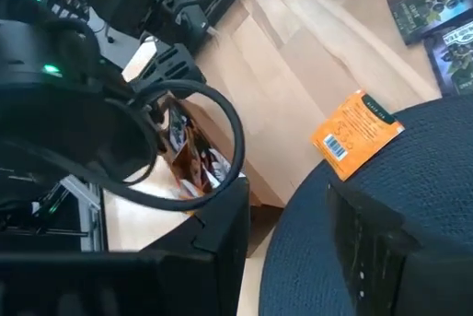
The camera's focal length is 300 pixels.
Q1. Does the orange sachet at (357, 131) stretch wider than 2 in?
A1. Yes

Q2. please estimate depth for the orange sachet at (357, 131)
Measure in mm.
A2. 296

